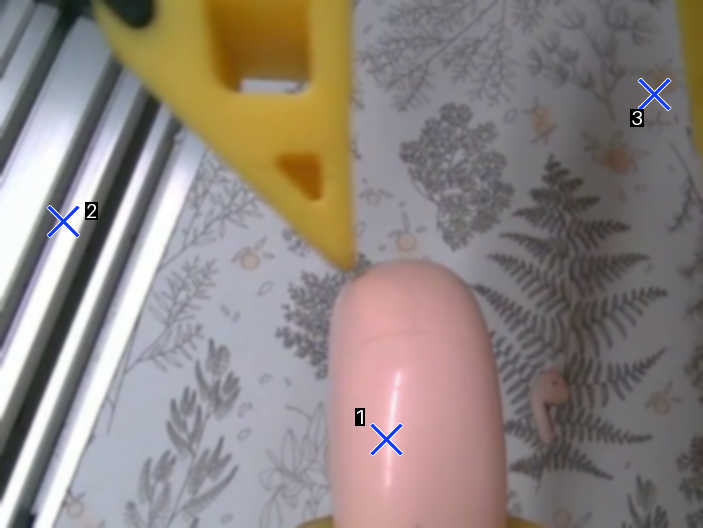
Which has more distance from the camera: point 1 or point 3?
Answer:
point 3
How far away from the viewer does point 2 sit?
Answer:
29.5 cm
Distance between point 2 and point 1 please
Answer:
26.7 cm
